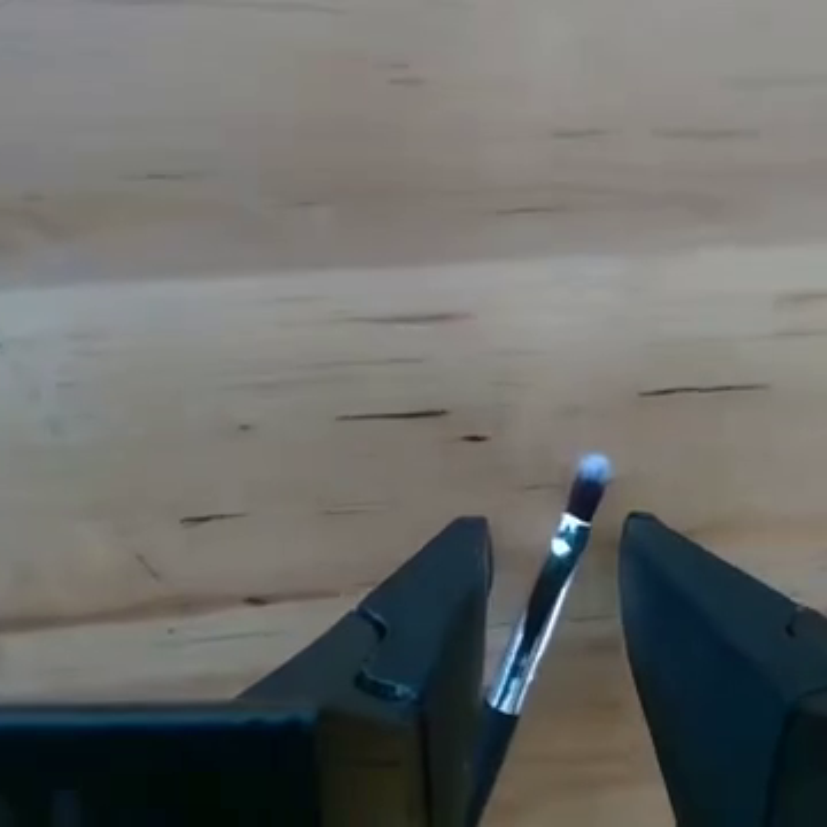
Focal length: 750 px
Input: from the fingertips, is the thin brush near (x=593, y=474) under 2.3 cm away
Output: Yes.
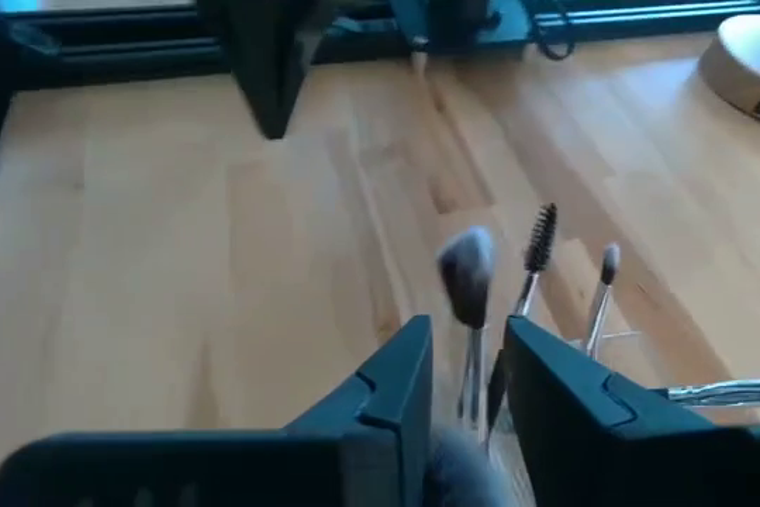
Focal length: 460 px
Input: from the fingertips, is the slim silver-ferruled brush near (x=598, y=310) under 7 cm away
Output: No.
